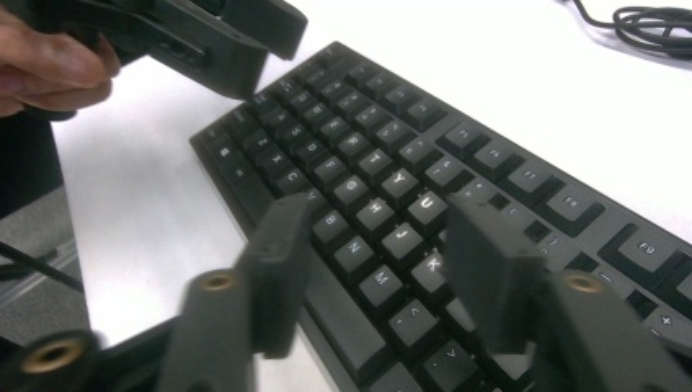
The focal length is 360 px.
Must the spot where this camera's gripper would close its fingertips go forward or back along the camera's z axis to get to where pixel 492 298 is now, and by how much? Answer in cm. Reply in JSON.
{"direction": "back", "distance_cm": 3.8}

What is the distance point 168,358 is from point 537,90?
0.757 ft

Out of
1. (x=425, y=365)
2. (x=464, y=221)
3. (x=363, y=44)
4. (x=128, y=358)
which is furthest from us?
(x=363, y=44)

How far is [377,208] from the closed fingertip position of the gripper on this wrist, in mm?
51

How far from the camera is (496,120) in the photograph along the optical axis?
20.6cm

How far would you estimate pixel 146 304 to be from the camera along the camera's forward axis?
0.187 meters

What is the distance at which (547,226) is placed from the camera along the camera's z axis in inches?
5.54

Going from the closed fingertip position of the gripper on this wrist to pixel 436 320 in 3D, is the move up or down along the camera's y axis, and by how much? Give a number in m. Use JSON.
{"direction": "down", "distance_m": 0.039}

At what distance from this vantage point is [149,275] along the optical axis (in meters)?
0.198

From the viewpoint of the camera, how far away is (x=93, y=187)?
0.256m

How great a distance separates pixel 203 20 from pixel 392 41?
0.185 m

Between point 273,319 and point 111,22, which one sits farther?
point 111,22

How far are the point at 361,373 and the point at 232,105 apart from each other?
0.725ft

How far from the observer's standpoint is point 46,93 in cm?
18.5

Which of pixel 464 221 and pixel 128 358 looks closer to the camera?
pixel 128 358

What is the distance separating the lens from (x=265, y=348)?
7.3cm

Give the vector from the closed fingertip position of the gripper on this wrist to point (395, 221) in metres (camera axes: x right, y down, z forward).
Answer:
(0.014, 0.005, 0.047)

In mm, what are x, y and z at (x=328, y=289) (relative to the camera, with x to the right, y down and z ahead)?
(-7, 39, 148)

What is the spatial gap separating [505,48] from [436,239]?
6.55 inches

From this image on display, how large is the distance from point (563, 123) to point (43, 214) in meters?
1.613

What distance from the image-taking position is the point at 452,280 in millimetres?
95

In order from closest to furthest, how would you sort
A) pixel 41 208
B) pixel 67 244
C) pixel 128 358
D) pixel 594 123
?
pixel 128 358 < pixel 594 123 < pixel 67 244 < pixel 41 208

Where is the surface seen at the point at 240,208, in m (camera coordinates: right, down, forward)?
(-0.057, 0.007, 0.192)

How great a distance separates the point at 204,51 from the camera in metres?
0.129

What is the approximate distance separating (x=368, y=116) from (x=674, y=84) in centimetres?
16.6

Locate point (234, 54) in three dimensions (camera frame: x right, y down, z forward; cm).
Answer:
(-4.0, -5.1, 12.7)

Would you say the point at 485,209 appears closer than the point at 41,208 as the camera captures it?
Yes
